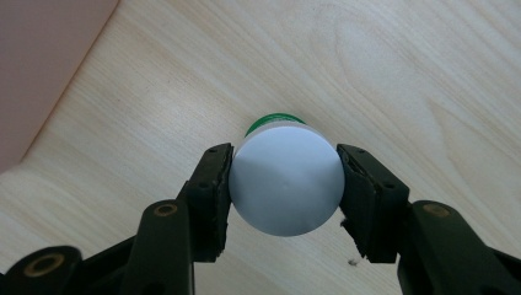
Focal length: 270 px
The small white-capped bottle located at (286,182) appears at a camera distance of 3.4 inches.
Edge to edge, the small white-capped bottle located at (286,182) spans 1.5 inches.
